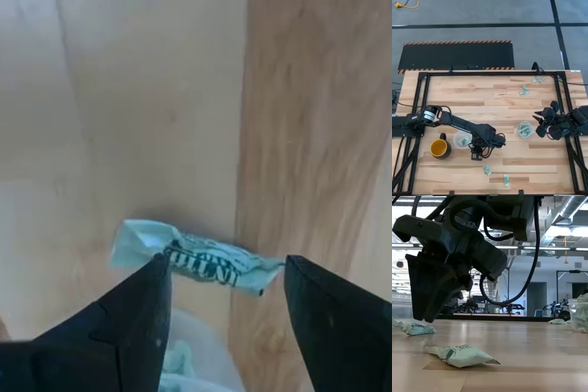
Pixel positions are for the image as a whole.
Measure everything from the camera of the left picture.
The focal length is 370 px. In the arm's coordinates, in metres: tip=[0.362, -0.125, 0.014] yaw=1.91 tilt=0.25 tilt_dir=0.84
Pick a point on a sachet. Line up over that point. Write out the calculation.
Sachet: pixel (195, 261)
Where the gripper would land: (223, 240)
Offset right in the picture ≈ -0.010 m
Offset up in the picture ≈ -0.005 m
Picture right, in the arm's axes = (cos(yaw), sin(yaw)) = (cos(1.91), sin(1.91)) = (-0.333, 0.943)
Picture up, in the arm's axes = (-sin(yaw), cos(yaw)) = (-0.943, -0.333)
Move = offset right * picture right + offset up * picture up = -0.010 * (-0.333, 0.943) + (-0.005) * (-0.943, -0.333) = (0.008, -0.008) m
Target = tip + move = (0.362, -0.125) + (0.008, -0.008) = (0.370, -0.133) m
Distance to move = sqrt(0.008^2 + (-0.008)^2) = 0.011 m
Lined up to begin with (within 0.02 m)? 0.011 < 0.02, so yes
